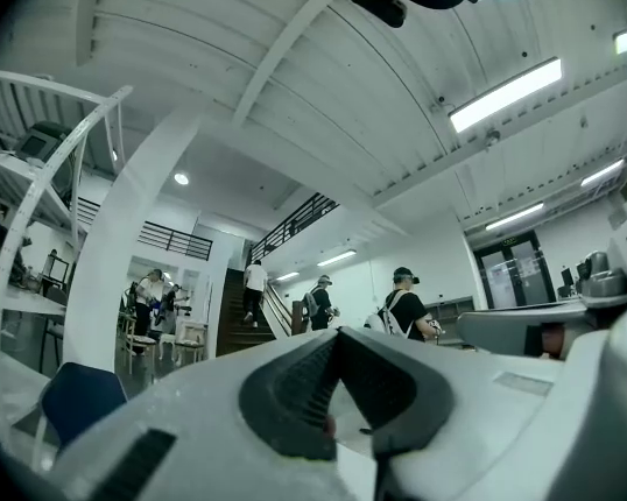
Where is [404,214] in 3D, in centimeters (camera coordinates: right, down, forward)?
(162.2, -63.3, 282.3)

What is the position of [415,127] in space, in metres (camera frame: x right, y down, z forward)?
(1.018, -1.266, 1.374)

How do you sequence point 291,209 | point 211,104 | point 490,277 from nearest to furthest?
point 211,104, point 490,277, point 291,209

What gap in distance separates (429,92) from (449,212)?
7.317 feet

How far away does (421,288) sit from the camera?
2703 mm

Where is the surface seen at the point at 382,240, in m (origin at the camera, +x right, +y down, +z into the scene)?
(1.480, -0.208, 3.552)

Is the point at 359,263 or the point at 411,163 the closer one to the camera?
the point at 411,163

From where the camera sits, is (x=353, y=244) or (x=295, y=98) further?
(x=353, y=244)

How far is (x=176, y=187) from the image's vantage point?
5473mm

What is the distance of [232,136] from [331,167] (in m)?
1.15

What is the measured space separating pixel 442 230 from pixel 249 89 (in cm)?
334.1

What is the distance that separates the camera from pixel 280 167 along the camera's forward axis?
172.3 cm

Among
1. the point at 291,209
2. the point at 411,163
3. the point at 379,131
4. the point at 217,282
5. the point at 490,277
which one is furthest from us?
the point at 291,209

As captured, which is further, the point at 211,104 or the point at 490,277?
the point at 490,277

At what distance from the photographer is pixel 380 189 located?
229.2cm

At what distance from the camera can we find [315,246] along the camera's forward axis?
3.85 m

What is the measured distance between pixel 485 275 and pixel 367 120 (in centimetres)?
518.2

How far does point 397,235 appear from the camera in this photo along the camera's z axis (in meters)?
3.29

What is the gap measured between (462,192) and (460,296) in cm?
167.6

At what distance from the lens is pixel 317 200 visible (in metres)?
3.94

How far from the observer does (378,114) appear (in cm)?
132.7

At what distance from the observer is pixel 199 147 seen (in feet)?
13.91

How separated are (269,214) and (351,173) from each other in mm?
5739
